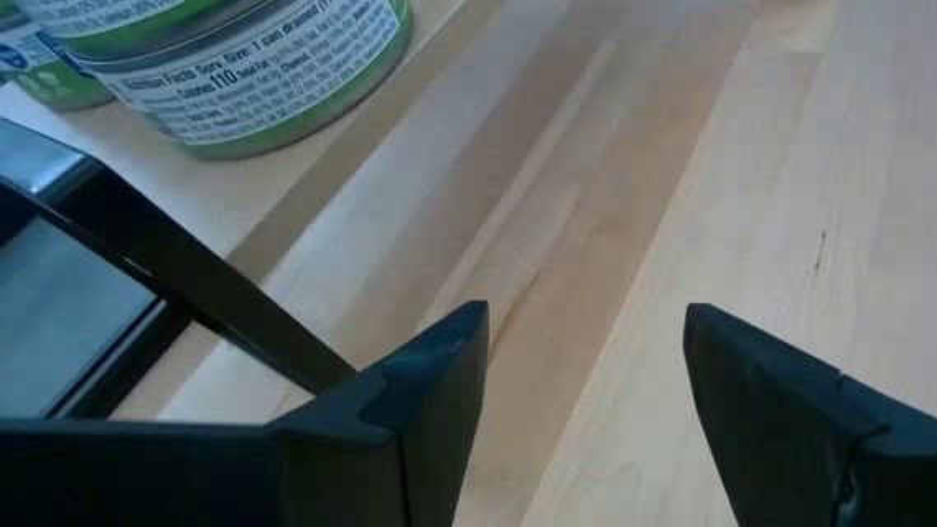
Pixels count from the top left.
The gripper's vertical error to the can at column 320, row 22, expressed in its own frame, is 6 centimeters up.
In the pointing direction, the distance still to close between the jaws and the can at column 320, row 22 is 6 centimeters.
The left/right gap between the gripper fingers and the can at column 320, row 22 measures 7 centimeters to the left.
